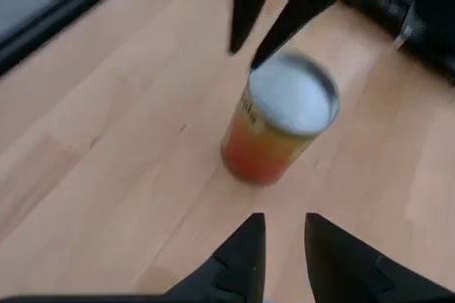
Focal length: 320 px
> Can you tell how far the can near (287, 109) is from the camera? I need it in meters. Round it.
Looks like 0.21 m.
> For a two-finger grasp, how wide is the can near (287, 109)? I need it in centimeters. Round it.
It's about 6 cm across.
